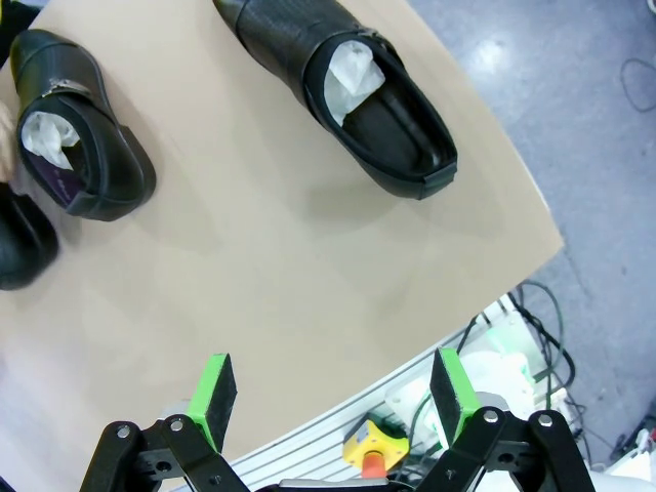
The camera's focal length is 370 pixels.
### distance the surface at column 122, row 325 and the surface at column 86, row 301
Best guess: 5.5cm.

### depth of the surface at column 86, row 301
It's about 37.4cm away.

### Please tell me the depth of the surface at column 122, row 325 as seen from the camera.
Looks like 38.0cm.

### From where this photo was taken, how far away is the surface at column 26, row 75?
25.4cm or so.

